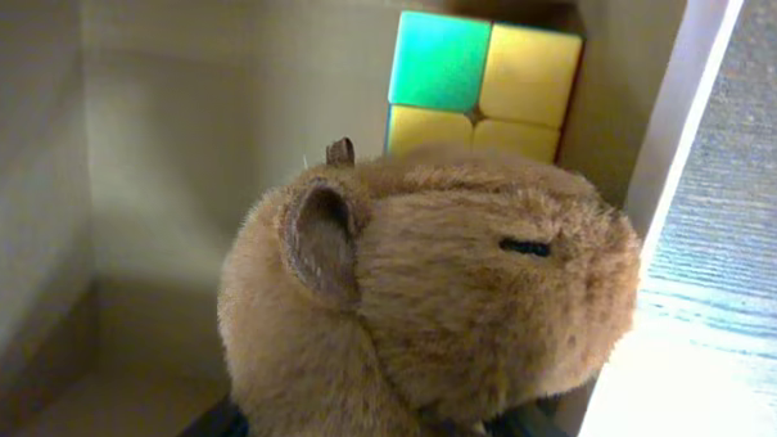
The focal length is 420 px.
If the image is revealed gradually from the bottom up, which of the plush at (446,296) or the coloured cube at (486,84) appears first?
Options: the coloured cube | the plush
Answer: the plush
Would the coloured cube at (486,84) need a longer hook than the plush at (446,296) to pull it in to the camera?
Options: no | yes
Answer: yes
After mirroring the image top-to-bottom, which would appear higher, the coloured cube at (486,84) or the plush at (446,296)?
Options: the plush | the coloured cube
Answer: the plush
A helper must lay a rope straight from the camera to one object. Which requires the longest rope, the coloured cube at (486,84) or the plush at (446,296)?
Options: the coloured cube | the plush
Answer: the coloured cube
